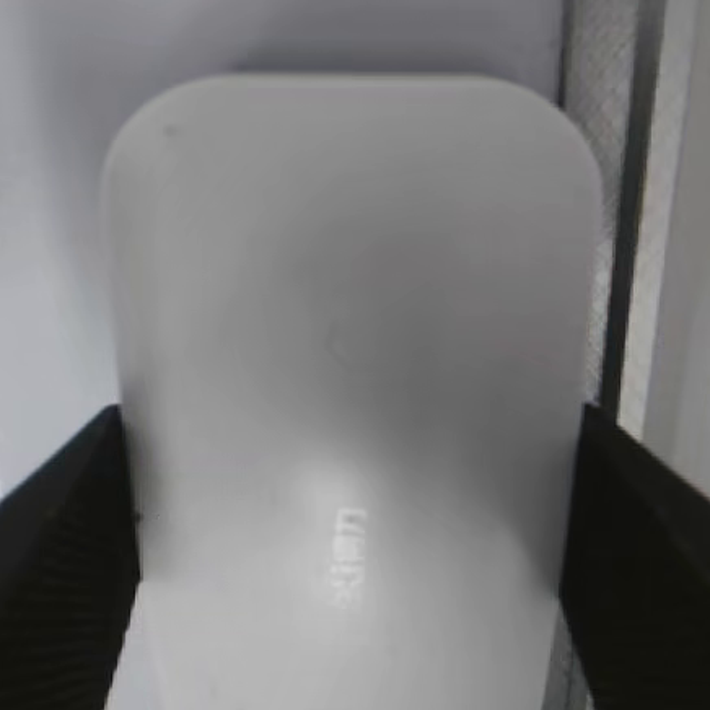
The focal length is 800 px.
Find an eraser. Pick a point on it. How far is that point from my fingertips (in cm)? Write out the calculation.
Where the fingertips would meet: at (347, 460), depth ≈ 12.1 cm
Eraser: at (350, 354), depth ≈ 11.0 cm
Forward = object depth − fingertip depth = 11.0 − 12.1 = -1.1 cm
Right of the fingertips ≈ 0.1 cm
Down from the fingertips ≈ -1.7 cm
Distance = √(forward² + right² + down²) = √((-1.1)² + 0.1² + (-1.7)²) = 2.0 cm
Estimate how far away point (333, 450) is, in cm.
11.3
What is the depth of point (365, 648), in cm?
12.2
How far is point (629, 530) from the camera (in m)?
0.089
